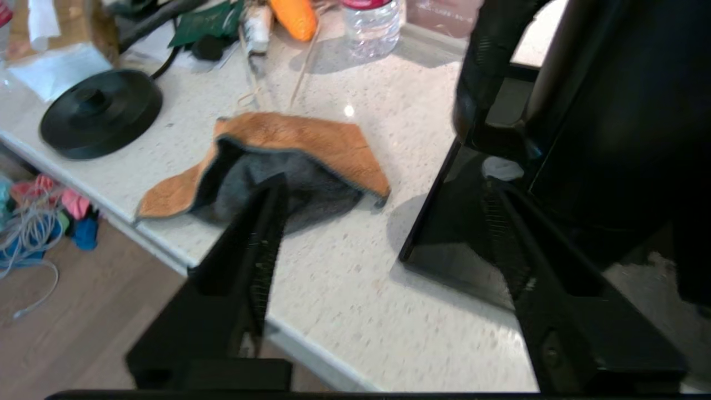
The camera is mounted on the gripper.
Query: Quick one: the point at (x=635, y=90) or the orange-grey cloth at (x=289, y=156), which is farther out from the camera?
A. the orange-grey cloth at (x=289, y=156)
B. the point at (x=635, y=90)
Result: A
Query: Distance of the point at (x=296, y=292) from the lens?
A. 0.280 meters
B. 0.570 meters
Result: A
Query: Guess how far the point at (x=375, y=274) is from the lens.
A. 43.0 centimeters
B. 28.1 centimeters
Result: B
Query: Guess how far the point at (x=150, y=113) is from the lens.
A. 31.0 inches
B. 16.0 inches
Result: B
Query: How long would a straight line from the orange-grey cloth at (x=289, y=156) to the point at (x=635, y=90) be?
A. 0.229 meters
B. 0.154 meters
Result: A
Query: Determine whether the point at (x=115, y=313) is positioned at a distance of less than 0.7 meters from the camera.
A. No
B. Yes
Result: A
